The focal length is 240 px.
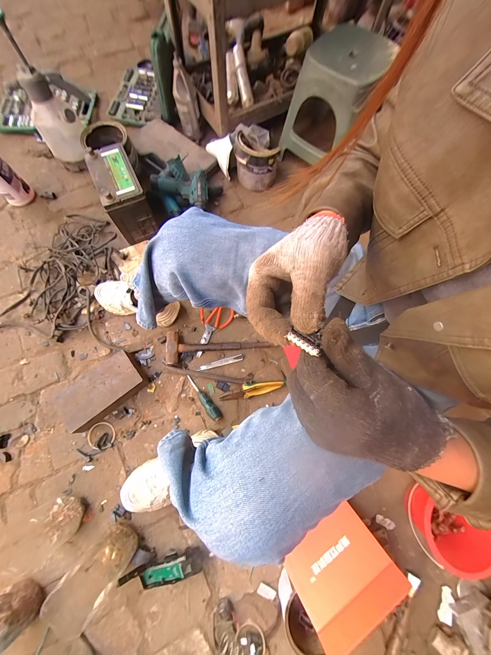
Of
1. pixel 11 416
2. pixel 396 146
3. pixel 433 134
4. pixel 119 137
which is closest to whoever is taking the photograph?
pixel 433 134

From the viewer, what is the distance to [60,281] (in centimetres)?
75.5

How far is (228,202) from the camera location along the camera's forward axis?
3.036ft

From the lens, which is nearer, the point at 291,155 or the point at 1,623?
the point at 1,623

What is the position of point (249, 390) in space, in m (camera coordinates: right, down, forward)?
(0.012, 0.181, 0.708)

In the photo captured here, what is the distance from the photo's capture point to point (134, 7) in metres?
1.029

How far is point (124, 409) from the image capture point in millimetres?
701

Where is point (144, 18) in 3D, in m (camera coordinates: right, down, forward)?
(-0.441, -1.347, 1.069)

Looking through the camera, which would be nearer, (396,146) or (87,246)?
(396,146)

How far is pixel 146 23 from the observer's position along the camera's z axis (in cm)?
108.2

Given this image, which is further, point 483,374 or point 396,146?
point 396,146

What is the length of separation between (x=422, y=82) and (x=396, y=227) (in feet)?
0.344

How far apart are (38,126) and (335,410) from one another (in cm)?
107.1

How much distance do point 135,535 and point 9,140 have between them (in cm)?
127.4

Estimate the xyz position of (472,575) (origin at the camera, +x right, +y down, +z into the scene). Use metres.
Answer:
(0.493, 0.538, 0.533)

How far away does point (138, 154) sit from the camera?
852 mm

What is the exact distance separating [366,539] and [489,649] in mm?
337

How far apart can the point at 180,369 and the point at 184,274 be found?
1.366ft

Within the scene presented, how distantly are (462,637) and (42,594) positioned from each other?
99.3 cm

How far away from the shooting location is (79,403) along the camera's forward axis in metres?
0.655

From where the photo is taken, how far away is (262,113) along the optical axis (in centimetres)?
92.4

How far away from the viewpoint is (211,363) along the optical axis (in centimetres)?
75.0

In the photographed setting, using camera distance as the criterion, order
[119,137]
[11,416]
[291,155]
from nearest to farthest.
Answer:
[11,416] → [119,137] → [291,155]
